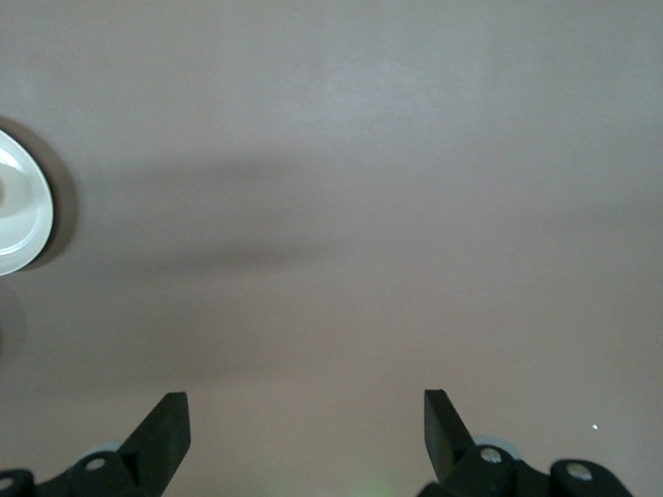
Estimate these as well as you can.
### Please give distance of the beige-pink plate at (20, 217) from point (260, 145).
31.1 cm.

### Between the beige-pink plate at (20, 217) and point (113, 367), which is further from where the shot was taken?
Point (113, 367).

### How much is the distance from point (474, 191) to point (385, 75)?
18.9 cm.

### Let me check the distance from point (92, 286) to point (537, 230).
61.1 cm.

